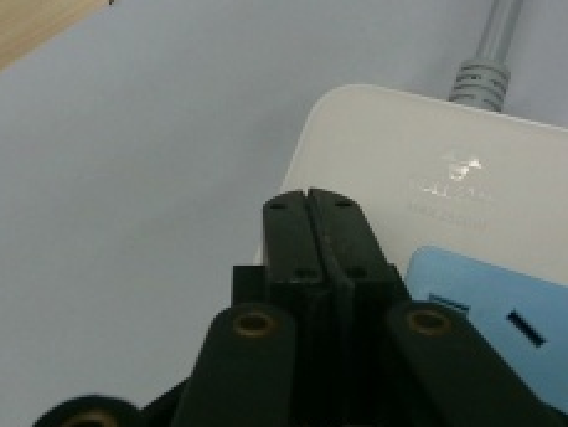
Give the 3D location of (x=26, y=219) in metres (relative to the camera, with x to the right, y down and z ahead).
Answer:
(-0.080, 0.002, 0.162)

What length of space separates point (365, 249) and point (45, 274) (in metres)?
0.111

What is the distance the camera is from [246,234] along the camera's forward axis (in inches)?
5.88

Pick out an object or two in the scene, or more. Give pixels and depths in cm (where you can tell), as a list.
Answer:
- grey cable [504,3]
- pale blue socket panel [509,331]: 10.4 cm

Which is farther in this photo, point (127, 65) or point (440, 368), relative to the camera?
point (127, 65)

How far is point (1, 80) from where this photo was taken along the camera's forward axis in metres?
0.179

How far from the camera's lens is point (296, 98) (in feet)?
0.521

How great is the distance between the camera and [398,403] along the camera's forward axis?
0.071 metres

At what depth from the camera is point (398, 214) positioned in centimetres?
11.4

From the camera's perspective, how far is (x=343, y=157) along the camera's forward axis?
12.0cm

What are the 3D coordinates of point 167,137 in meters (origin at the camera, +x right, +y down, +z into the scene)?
(-0.036, -0.023, 0.162)

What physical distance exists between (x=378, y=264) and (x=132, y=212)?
97 mm

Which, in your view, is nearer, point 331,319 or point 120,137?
point 331,319

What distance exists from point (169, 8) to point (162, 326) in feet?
0.340

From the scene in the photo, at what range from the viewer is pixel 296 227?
0.090 meters

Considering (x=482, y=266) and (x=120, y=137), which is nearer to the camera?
(x=482, y=266)

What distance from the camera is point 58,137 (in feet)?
0.554

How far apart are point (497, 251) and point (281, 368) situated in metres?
0.063
